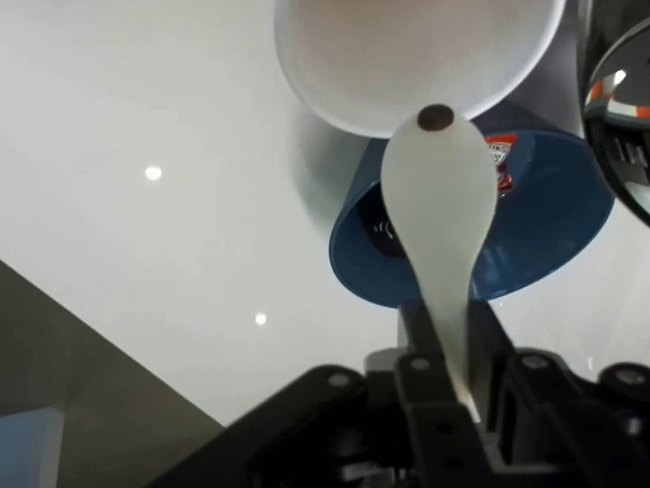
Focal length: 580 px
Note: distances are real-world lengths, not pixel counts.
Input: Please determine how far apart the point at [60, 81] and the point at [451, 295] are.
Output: Roughly 26 cm in a straight line.
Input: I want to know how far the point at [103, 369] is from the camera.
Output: It's roughly 223 cm from the lens.
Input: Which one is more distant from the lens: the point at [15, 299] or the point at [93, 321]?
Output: I'd go with the point at [15, 299].
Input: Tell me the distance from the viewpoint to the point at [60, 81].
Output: Around 32 cm.
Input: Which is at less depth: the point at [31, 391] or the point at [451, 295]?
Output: Pretty sure it's the point at [451, 295].
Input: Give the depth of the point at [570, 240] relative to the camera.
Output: Roughly 37 cm from the viewpoint.
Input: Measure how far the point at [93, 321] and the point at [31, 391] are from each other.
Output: It's about 207 cm.
